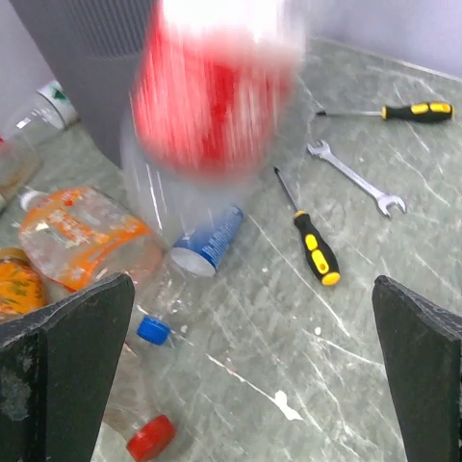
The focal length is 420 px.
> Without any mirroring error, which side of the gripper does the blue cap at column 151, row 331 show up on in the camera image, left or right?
Left
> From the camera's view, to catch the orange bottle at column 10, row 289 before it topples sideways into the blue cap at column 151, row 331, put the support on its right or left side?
Right
